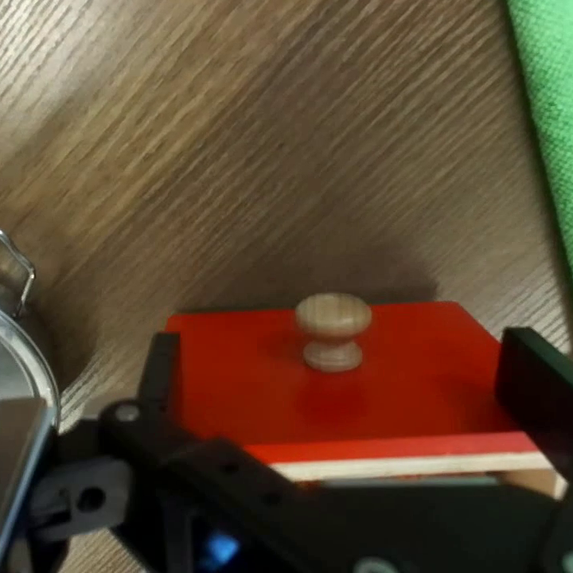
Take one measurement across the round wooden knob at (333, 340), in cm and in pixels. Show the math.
Physical size: about 2.6 cm
Endpoints: (333, 293), (333, 372)
Size in pixels = 372 - 293 = 79 px
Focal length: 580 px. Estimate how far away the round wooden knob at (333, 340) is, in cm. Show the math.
Distance = focal length * physical size / size in pixels = 580 * 2.6 / 79 = 19.1 cm
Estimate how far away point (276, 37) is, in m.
0.203
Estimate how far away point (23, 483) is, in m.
0.093
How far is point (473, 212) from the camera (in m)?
0.225
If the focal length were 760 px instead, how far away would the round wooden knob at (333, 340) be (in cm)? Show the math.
Distance = focal length * physical size / size in pixels = 760 * 2.6 / 79 = 25.0 cm
